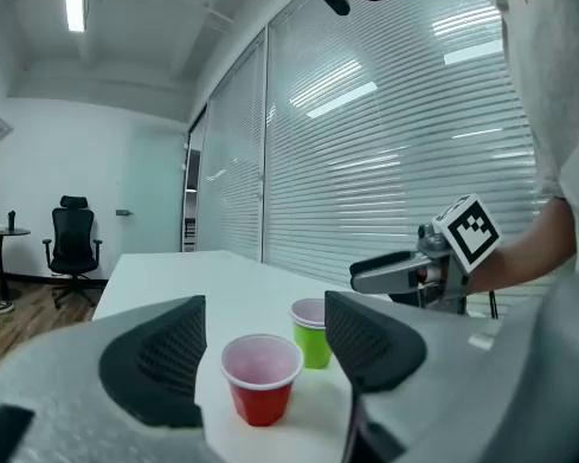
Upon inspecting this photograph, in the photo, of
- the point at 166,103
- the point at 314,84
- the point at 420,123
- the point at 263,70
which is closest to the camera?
the point at 420,123

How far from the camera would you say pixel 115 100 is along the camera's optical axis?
1430 millimetres

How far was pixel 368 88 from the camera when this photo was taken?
48.1 cm

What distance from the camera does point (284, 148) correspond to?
0.762m

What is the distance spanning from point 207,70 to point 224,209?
2.359 metres

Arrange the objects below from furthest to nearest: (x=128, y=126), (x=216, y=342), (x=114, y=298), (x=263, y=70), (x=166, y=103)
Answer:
1. (x=166, y=103)
2. (x=128, y=126)
3. (x=263, y=70)
4. (x=114, y=298)
5. (x=216, y=342)

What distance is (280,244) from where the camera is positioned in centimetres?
79.0

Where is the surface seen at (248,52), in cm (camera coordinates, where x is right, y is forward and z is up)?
(-29.3, 100.1, 144.6)

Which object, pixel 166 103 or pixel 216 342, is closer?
pixel 216 342

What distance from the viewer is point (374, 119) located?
1.598 feet

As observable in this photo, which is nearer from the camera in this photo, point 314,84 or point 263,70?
point 314,84

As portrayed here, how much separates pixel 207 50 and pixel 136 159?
2.041 metres

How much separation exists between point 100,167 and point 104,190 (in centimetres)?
32.3

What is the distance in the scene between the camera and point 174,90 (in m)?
2.029

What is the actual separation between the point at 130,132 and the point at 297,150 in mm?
2671

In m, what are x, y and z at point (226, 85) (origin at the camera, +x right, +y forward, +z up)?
(-0.553, 1.264, 1.350)

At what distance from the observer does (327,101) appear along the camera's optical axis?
59.7 cm

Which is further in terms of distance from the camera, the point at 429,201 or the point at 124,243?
the point at 124,243

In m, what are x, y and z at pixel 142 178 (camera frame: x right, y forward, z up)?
(-2.015, 1.897, 0.697)

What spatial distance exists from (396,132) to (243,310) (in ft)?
2.113

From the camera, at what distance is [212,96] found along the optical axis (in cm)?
152.9

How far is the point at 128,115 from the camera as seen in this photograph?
5.311 ft

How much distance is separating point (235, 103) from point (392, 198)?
1.304 m
